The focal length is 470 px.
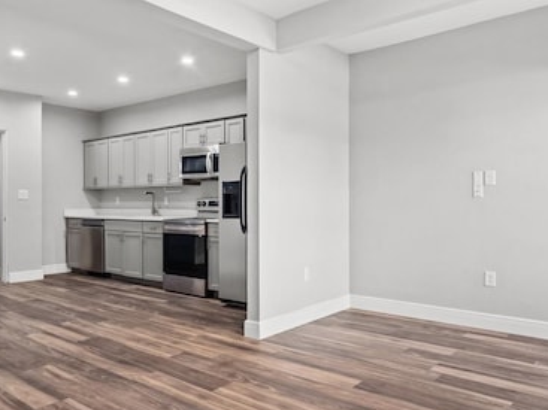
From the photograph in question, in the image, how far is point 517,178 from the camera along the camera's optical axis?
4.13 meters

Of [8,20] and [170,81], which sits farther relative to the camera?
[170,81]

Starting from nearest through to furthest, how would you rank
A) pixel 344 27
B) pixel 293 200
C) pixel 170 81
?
pixel 344 27 < pixel 293 200 < pixel 170 81

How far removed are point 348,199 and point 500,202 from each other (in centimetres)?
146

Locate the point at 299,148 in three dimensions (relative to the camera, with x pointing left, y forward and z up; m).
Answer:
(-0.22, 4.38, 0.53)

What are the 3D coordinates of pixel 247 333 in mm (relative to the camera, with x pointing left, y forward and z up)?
(233, 3935, -1068)

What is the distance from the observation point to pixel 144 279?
630 cm

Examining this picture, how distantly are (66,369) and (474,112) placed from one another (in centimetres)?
392

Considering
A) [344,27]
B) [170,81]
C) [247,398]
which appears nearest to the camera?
[247,398]

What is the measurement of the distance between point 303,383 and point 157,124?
511 cm

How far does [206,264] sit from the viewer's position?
551 cm

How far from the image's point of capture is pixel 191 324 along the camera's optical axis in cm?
430

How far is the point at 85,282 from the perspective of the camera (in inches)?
252

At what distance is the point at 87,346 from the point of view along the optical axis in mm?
3535

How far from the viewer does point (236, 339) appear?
3.87 m

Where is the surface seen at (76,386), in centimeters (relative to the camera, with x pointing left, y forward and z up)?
(118, 276, -109)

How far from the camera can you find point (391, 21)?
11.2ft

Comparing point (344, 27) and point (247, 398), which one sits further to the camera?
point (344, 27)

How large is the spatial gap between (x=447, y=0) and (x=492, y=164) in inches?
66.0

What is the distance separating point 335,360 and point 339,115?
2584mm

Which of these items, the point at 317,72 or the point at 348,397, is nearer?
the point at 348,397

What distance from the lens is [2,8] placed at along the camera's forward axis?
3602 millimetres

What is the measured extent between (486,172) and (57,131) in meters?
6.15
